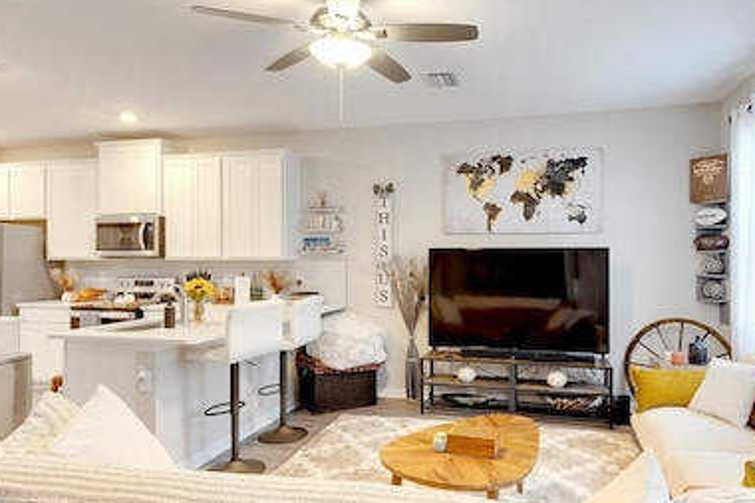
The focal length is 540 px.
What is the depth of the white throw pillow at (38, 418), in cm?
154.6
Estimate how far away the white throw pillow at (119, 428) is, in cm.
151.8
